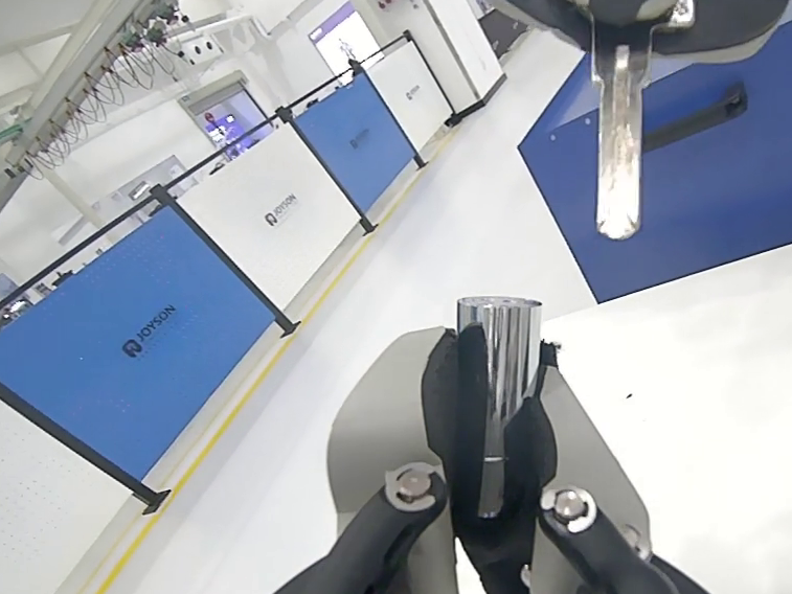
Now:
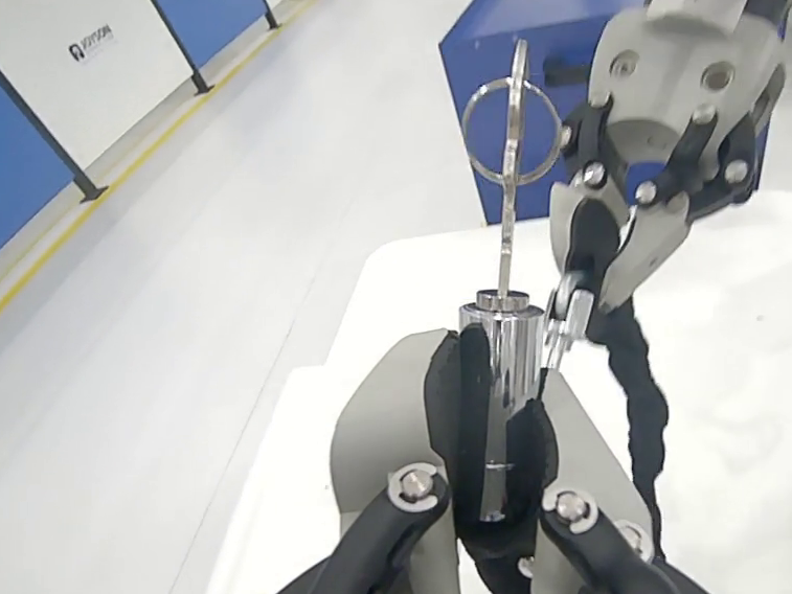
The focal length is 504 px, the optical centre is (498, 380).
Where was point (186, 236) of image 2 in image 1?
[358, 353]
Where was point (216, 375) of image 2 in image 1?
hidden
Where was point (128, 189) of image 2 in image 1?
[316, 320]
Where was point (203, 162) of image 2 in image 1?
[370, 288]
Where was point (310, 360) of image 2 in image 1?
hidden
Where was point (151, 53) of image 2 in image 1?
[327, 208]
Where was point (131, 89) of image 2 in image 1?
[314, 239]
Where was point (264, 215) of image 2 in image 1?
[418, 325]
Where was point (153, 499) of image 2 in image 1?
out of view
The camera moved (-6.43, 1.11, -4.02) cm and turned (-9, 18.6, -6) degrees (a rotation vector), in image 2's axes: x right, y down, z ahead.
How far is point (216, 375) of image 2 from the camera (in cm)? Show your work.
Match in image 1: hidden, so can't triangulate
Estimated depth: about 158.4 cm
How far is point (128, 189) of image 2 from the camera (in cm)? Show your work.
Match in image 1: (316, 320)
Lens distortion: too large to triangulate
Estimated depth: about 279.4 cm
